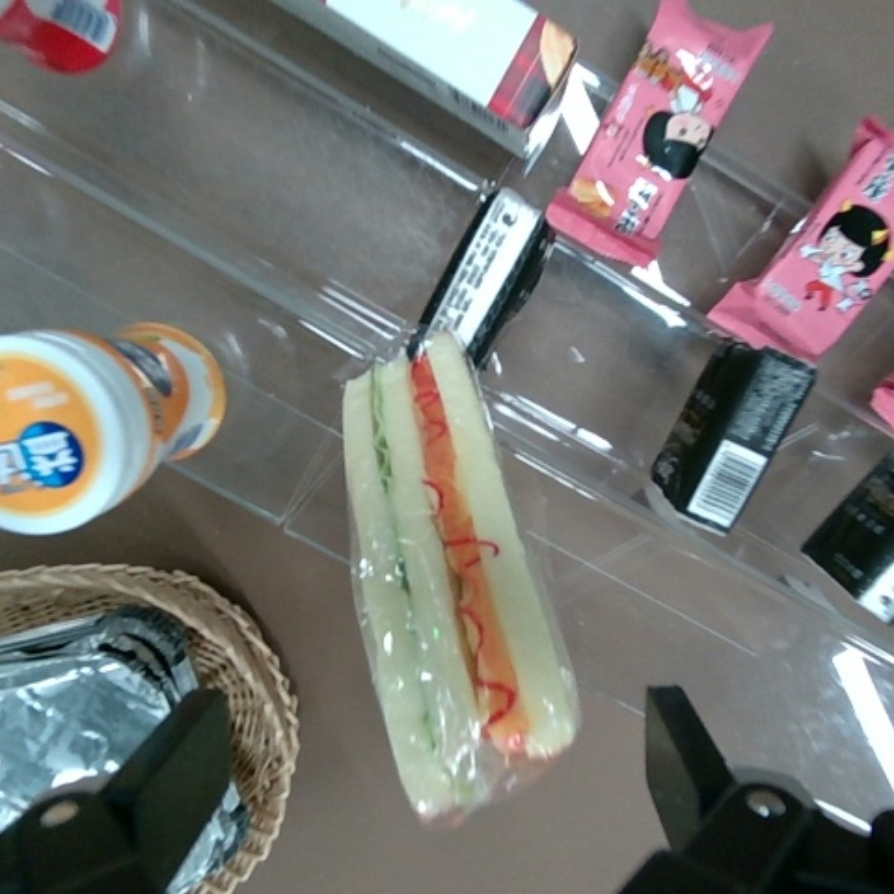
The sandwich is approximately 2 inches in width.
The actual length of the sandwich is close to 6 inches.
